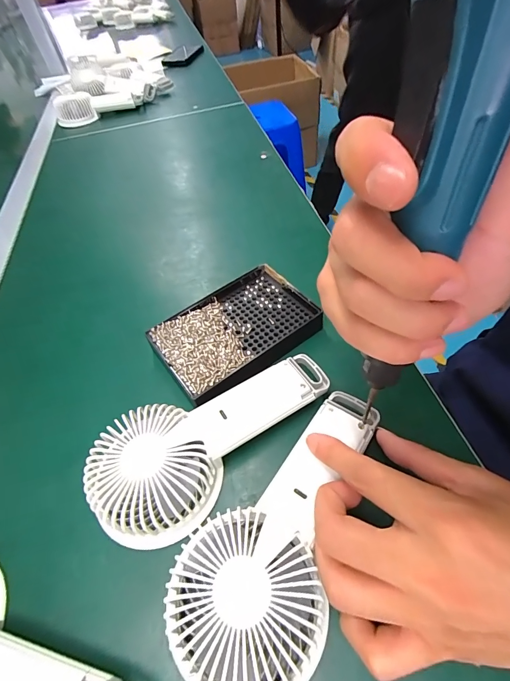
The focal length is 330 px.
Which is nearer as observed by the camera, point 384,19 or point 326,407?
point 326,407

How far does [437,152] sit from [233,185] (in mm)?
435

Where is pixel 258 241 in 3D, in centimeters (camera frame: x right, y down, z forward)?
(0.4, -12.2, 41.1)

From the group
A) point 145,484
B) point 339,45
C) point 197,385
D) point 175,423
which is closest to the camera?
point 145,484

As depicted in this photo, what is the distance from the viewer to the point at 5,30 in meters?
1.345

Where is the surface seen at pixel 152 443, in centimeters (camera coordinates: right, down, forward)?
(-6.6, 6.7, 21.6)

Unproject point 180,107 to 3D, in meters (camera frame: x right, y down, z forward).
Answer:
(-0.155, -0.481, 0.690)

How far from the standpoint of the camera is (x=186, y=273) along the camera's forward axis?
0.377 metres

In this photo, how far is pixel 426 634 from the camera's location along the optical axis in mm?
150

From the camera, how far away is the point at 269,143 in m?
0.562

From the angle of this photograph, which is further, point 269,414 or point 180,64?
point 180,64

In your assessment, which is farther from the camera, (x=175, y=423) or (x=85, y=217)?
(x=85, y=217)

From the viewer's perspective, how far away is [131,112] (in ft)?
2.272

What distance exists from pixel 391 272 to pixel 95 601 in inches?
9.99

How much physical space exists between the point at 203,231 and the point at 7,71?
1.683m

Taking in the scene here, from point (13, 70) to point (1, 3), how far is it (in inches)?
12.02

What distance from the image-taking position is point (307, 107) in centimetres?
167.1

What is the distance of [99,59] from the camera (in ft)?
2.749

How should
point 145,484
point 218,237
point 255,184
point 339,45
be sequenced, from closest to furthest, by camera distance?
1. point 145,484
2. point 218,237
3. point 255,184
4. point 339,45

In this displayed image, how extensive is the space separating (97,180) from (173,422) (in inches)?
17.68

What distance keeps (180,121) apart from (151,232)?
35.6 cm

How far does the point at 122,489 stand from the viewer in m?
0.202

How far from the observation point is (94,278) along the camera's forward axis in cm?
39.2
